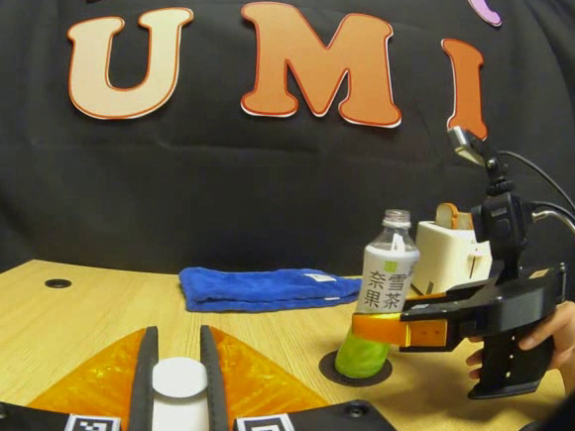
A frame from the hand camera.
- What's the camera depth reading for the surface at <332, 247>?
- 0.710 m
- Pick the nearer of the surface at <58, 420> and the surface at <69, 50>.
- the surface at <58, 420>
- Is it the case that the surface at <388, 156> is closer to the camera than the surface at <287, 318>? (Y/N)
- N
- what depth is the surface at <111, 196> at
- 0.622 m
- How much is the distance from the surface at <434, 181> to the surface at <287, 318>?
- 0.467 m
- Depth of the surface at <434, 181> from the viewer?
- 0.681 m
